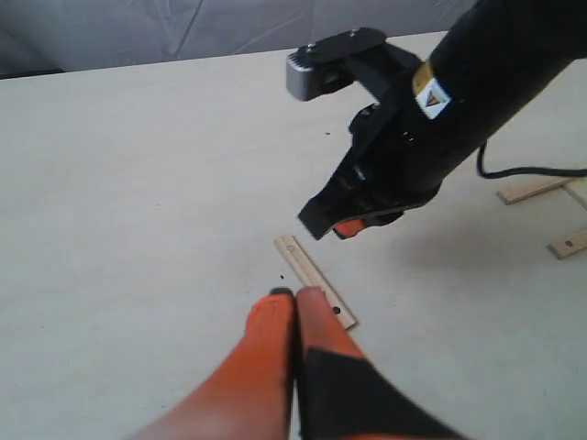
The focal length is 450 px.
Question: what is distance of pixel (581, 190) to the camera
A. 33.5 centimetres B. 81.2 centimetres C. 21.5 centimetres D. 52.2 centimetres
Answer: D.

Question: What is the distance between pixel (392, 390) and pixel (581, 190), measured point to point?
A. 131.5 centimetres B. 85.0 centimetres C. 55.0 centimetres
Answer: C.

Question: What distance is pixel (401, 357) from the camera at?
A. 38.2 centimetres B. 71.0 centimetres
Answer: A.

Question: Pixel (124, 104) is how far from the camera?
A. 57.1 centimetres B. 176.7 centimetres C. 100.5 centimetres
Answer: A.

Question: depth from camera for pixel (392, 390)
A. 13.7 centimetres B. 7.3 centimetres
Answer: B.

